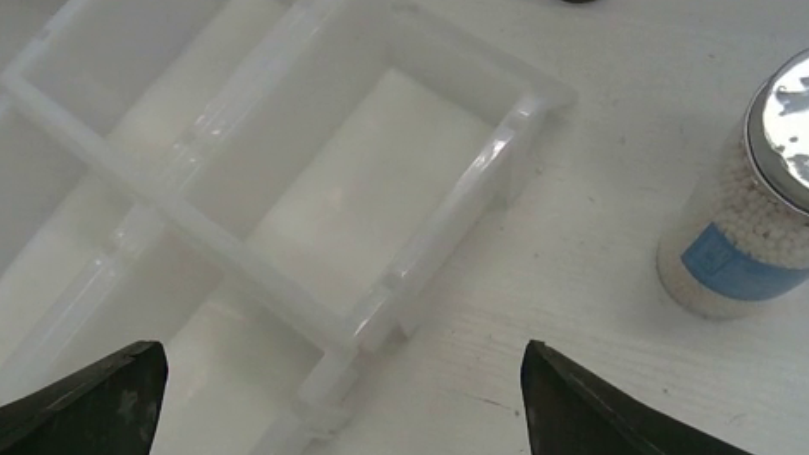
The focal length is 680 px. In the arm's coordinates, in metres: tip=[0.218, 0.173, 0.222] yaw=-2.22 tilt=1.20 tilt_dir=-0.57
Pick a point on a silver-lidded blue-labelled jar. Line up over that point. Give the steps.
Silver-lidded blue-labelled jar: at (799, 174)
Spot straight below the gripper: (441, 437)
Gap right in the image ≈ 0.125 m
Gap up in the image ≈ 0.062 m
Image right, in the arm's axes = (cos(yaw), sin(yaw)) = (cos(-2.22), sin(-2.22)) = (-0.605, -0.797)
Image up, in the arm's axes = (-sin(yaw), cos(yaw)) = (0.797, -0.605)
Move = gap right × image right + gap up × image up = 0.125 × (-0.605, -0.797) + 0.062 × (0.797, -0.605) = (-0.026, -0.137) m
New position = tip + move = (0.218, 0.173) + (-0.026, -0.137) = (0.192, 0.036) m
Length of the move = √((-0.026)² + (-0.137)²) = 0.139 m
Lined up already (within 0.02 m)? 0.139 ≥ 0.02, so no
